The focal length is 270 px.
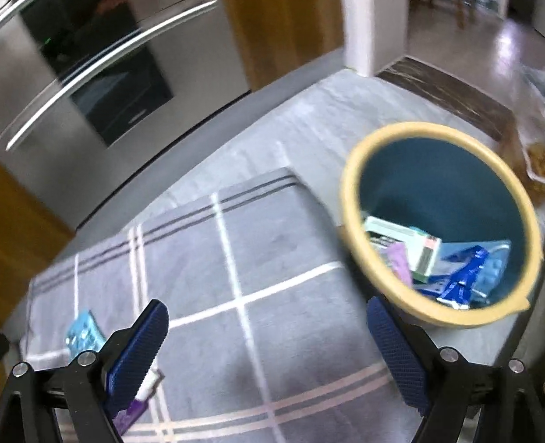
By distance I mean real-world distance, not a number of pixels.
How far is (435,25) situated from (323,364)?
1879 millimetres

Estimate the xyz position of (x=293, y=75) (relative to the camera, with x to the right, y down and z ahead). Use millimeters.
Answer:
(66, -449, 744)

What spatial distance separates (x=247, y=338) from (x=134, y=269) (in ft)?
0.568

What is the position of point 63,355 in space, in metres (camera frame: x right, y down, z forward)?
(-0.292, 0.185, 0.258)

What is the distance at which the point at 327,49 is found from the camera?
2.476ft

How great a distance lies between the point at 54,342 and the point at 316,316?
37.5 centimetres

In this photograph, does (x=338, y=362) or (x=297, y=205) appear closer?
(x=338, y=362)

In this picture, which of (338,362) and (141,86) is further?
(141,86)

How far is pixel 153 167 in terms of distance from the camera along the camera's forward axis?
2.046 feet

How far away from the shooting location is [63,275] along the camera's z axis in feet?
1.074

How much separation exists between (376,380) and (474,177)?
0.971ft

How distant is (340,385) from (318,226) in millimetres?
169

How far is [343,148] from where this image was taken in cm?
65.8

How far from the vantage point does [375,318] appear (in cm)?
10.1

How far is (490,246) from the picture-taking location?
27.7 centimetres

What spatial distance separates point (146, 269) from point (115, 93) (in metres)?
0.382

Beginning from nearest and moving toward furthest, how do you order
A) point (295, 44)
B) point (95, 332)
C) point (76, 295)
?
1. point (95, 332)
2. point (76, 295)
3. point (295, 44)

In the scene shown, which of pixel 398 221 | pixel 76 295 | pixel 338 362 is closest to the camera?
pixel 338 362

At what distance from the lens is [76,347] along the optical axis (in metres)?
0.258

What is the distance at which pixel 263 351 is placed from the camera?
23.7cm

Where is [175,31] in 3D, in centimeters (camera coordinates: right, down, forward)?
(-20.0, -39.8, 43.3)

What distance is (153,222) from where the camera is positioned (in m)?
0.341

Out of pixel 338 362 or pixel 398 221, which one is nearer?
pixel 338 362
